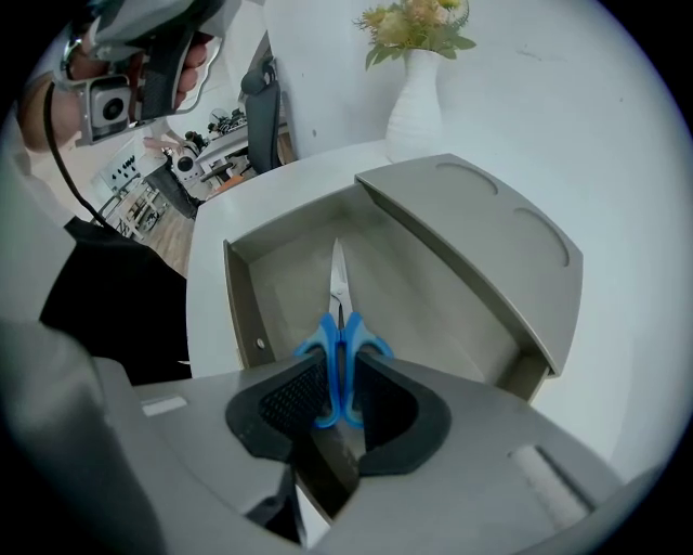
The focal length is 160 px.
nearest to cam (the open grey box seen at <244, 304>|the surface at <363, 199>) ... the open grey box seen at <244, 304>
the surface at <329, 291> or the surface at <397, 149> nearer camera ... the surface at <329, 291>
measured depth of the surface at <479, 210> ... 12.6cm
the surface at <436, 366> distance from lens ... 10.5cm
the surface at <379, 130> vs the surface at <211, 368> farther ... the surface at <379, 130>
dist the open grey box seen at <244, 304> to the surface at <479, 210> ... 22.5cm
